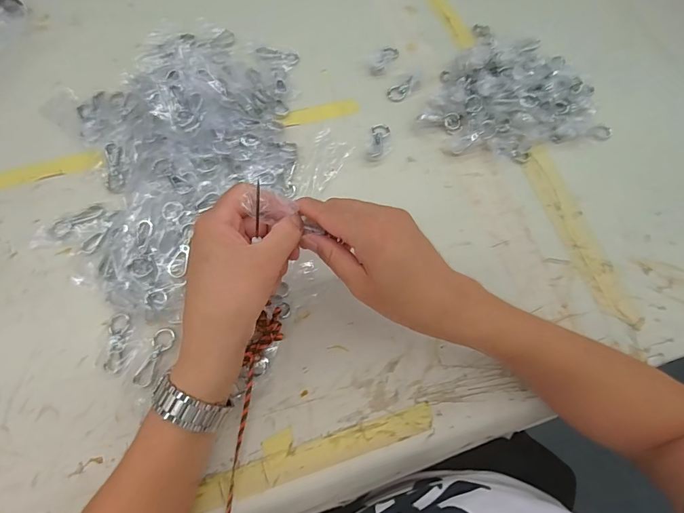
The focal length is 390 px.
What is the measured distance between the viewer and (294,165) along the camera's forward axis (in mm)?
467

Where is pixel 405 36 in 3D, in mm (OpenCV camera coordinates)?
(92, -321, 563)

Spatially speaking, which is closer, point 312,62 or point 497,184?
point 497,184

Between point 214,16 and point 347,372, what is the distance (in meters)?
0.549

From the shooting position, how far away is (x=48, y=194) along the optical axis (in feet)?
1.441

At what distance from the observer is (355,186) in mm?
465

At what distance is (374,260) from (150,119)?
13.45 inches

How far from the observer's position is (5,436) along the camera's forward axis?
1.115ft

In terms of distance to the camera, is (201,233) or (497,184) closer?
(201,233)

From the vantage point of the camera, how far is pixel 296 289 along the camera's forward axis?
40.6 cm

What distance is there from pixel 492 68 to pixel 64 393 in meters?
0.608

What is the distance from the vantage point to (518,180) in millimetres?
482

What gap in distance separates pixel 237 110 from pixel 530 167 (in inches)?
14.59

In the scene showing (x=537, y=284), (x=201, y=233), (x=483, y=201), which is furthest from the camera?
(x=483, y=201)

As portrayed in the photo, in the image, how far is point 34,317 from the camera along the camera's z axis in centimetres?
38.6

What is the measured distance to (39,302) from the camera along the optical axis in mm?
392

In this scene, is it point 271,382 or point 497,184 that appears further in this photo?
point 497,184

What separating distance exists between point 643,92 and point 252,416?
27.47 inches

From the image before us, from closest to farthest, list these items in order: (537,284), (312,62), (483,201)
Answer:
(537,284) → (483,201) → (312,62)

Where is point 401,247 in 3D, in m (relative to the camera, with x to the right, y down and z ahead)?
(0.045, -0.007, 0.294)

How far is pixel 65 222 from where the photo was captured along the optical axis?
1.390 feet

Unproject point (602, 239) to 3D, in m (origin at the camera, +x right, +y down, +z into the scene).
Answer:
(0.307, -0.020, 0.455)

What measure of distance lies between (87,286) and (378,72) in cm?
44.3
